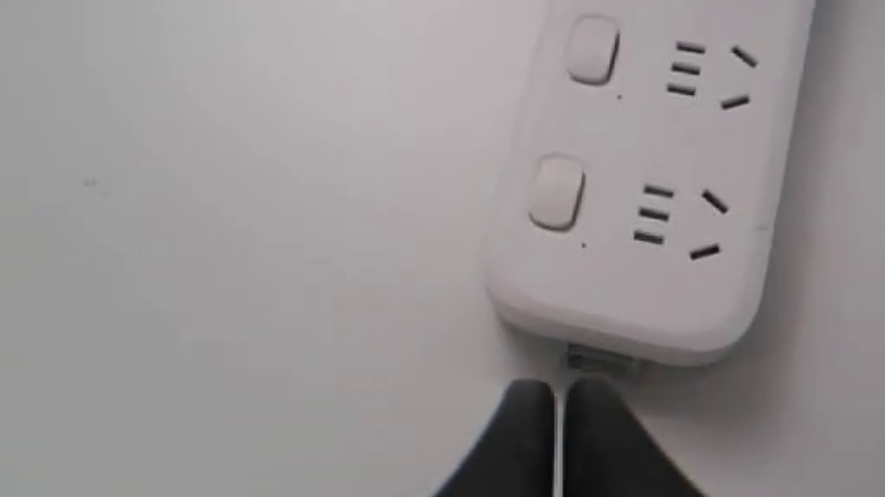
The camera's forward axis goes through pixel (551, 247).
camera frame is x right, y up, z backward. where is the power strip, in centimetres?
(2.0, 0.4, -20.7)
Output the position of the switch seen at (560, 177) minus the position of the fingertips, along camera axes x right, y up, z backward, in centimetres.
(0.1, 4.9, -9.1)
